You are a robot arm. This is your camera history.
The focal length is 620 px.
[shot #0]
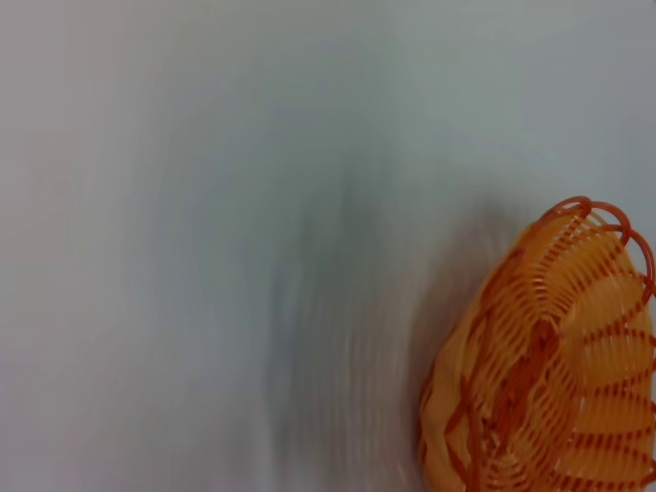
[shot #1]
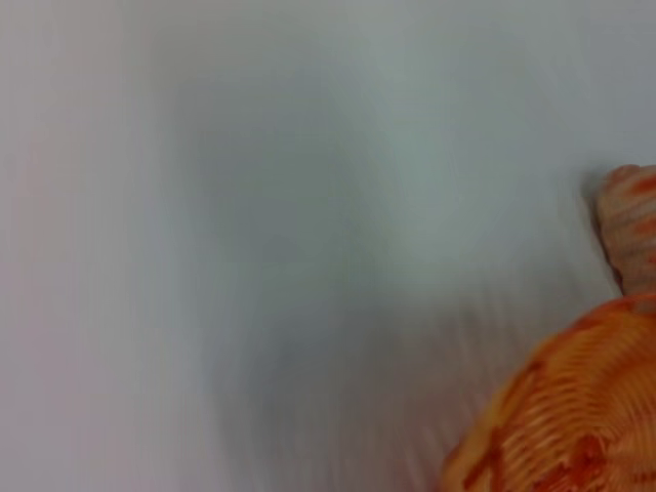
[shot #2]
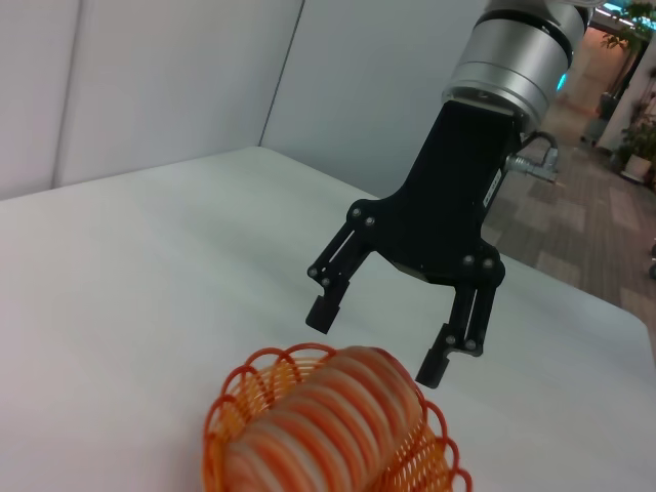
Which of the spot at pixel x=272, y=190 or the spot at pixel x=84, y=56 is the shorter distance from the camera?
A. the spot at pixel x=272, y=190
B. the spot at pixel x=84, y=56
B. the spot at pixel x=84, y=56
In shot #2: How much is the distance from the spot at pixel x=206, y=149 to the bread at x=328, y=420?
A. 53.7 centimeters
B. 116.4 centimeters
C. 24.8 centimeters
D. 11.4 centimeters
A. 53.7 centimeters
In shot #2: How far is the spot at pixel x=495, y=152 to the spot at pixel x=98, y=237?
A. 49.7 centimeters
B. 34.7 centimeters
B. 34.7 centimeters
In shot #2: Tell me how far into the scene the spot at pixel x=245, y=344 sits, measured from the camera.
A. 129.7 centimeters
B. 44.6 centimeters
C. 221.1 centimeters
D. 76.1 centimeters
B. 44.6 centimeters
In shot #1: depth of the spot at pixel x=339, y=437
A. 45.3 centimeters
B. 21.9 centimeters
B. 21.9 centimeters
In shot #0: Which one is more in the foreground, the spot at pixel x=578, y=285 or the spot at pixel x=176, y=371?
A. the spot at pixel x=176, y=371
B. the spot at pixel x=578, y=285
A. the spot at pixel x=176, y=371
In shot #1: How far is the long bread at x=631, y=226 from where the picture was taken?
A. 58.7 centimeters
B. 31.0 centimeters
B. 31.0 centimeters
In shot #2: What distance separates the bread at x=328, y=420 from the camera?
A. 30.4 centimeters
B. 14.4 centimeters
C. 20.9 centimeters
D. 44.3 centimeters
A. 30.4 centimeters
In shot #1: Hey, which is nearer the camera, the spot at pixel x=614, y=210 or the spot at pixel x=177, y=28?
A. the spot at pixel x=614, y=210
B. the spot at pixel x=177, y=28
B. the spot at pixel x=177, y=28
